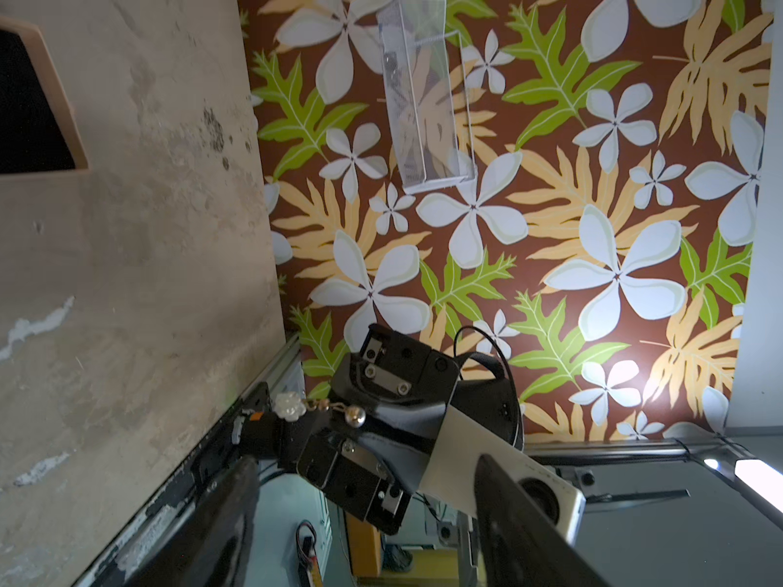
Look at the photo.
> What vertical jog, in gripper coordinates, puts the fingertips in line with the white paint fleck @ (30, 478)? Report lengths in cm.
Go 12.4 cm down.
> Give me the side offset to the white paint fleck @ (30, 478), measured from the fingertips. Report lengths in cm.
Just about 23.6 cm to the left.
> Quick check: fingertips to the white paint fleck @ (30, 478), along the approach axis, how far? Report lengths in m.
Looks like 0.085 m.
